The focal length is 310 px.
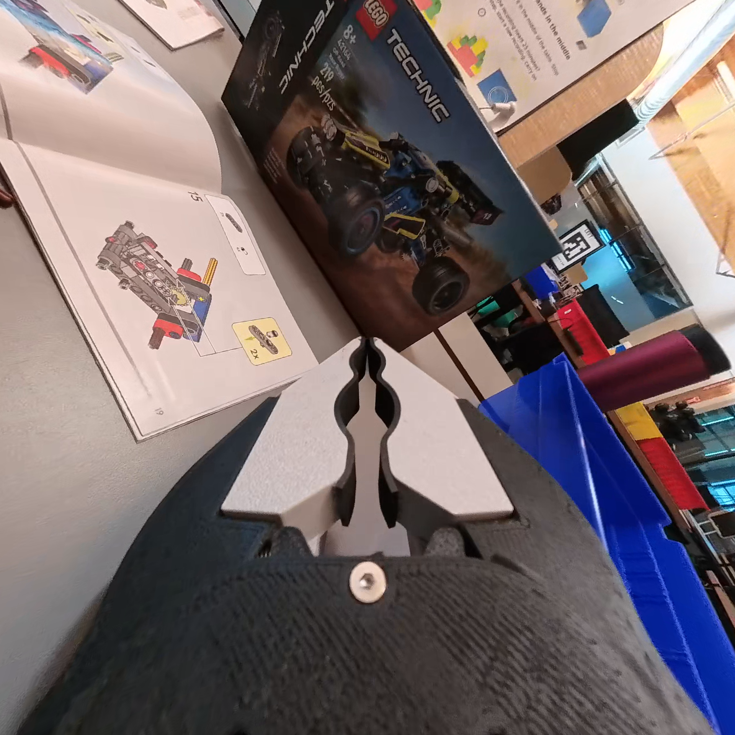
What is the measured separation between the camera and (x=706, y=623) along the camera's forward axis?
23.6 cm

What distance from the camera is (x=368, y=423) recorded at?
8.20 inches

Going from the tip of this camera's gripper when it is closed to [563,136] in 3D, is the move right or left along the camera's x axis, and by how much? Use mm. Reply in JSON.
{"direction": "right", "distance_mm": 174}

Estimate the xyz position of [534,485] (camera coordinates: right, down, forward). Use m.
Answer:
(0.038, 0.026, 0.069)

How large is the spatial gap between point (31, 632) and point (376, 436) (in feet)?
0.526

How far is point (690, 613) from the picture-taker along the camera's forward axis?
0.807ft

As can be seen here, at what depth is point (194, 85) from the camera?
9.50 inches

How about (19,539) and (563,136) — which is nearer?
(19,539)

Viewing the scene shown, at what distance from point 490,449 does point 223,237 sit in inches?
7.31

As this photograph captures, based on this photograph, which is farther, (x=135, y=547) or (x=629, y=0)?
(x=629, y=0)

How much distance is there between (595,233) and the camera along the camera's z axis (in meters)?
2.103

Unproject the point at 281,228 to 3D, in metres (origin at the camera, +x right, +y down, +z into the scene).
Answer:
(-0.067, -0.108, 0.239)

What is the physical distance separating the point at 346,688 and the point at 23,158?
0.664ft

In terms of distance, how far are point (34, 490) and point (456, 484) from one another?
0.118 m

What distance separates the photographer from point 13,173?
0.119 metres

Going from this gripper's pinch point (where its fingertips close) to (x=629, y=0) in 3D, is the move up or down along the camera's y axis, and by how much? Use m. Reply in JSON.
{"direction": "up", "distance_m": 0.293}

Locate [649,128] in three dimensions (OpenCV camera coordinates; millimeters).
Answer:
(4249, -3598, 4641)

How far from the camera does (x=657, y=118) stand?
449.9 cm

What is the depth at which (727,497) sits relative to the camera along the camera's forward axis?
4667 millimetres

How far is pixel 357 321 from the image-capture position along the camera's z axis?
0.249 meters

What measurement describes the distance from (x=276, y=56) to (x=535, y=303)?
1458mm

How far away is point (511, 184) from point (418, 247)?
6.2 centimetres

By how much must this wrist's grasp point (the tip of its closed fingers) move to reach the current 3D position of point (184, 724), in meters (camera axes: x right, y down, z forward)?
(-0.022, 0.057, -0.116)

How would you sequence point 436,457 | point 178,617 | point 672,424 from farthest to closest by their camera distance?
point 672,424, point 436,457, point 178,617

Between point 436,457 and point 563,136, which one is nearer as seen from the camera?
point 436,457

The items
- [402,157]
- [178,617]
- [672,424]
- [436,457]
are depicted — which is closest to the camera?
[178,617]

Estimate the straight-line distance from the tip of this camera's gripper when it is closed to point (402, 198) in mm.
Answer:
110
